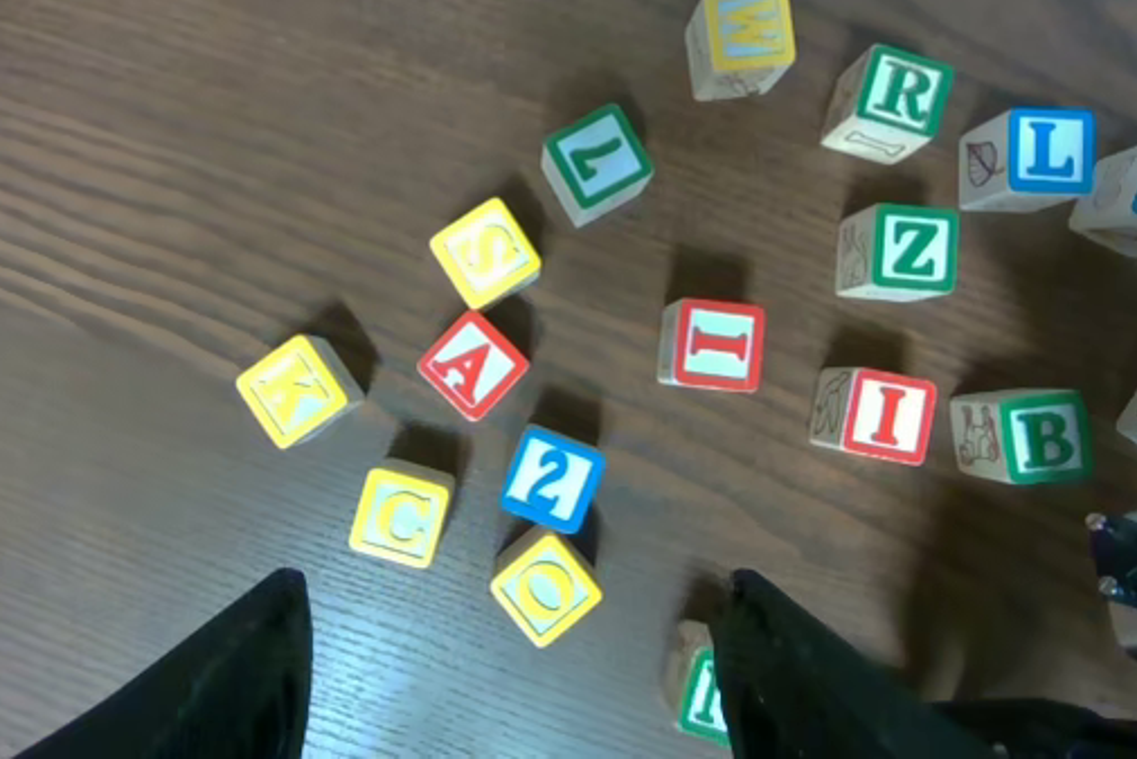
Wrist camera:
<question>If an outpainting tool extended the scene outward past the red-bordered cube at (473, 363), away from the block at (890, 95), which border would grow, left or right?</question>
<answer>Left.</answer>
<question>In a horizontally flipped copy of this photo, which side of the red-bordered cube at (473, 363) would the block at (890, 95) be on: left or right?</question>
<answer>Left.</answer>
